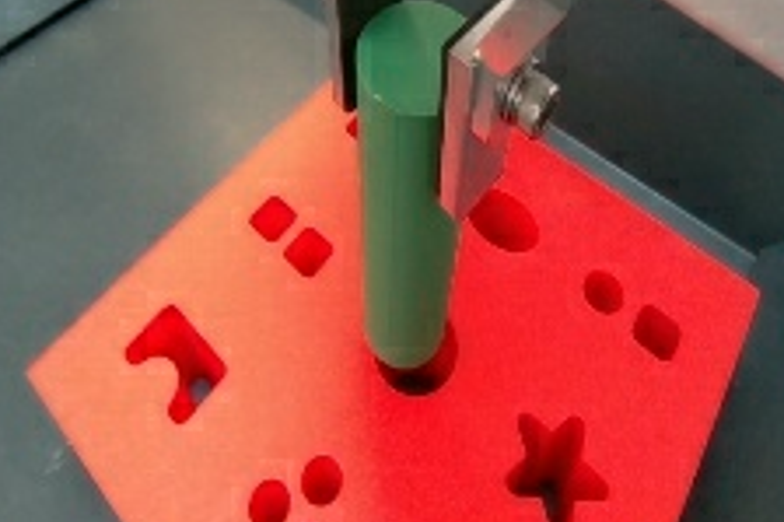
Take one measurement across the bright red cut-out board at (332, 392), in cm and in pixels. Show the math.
Actual size ≈ 24.7 cm
Edges: (96, 305), (677, 520)
Apparent size = √((677 - 96)² + (520 - 305)²) = 620 px
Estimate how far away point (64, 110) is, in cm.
38.6
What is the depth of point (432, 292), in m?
0.18
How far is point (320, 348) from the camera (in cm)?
23.2
